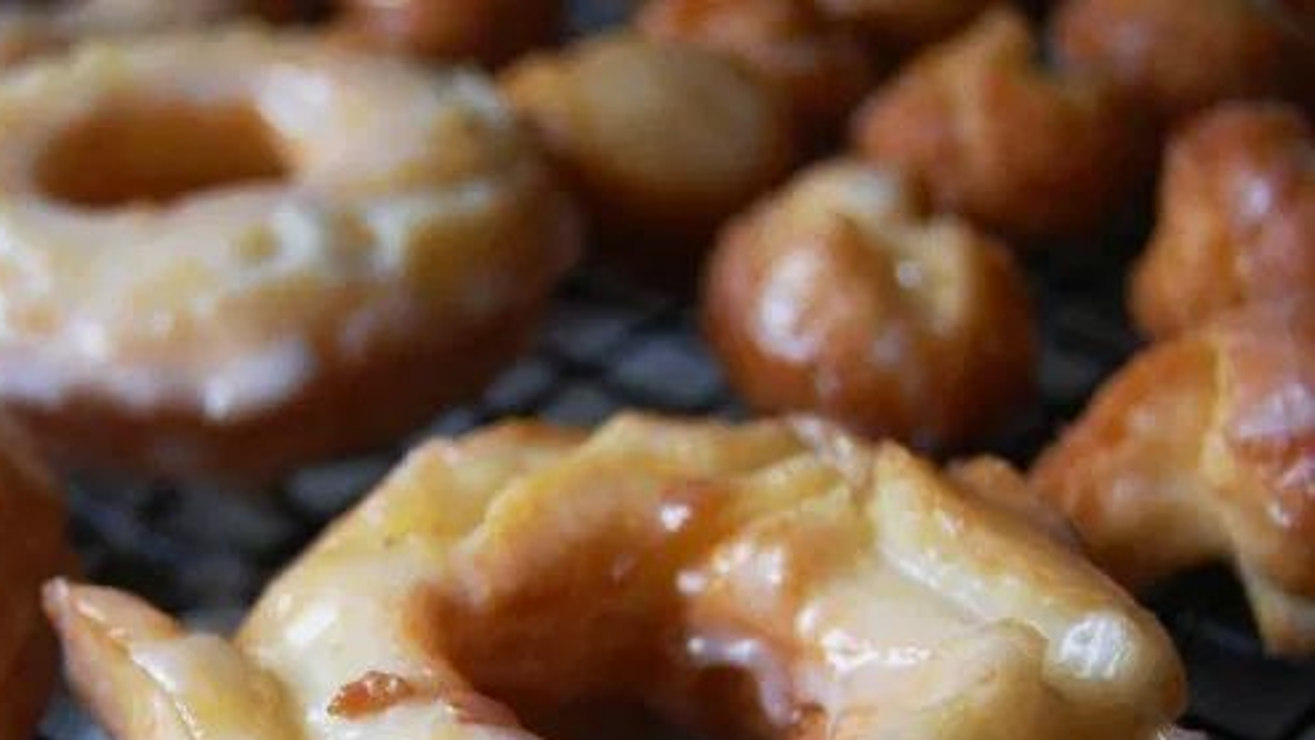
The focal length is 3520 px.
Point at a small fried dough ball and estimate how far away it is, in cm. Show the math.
Position in the image: (869, 310)
Opposite edges: (714, 251), (1031, 371)
Apparent size = √((1031 - 714)² + (371 - 251)²) = 339 px
Real size ≈ 3.5 cm
Distance = focal length · real size / apparent size = 3520 · 3.5 / 339 = 36.3 cm
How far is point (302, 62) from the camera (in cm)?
39.2
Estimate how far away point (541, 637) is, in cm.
31.4
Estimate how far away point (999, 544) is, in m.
0.301
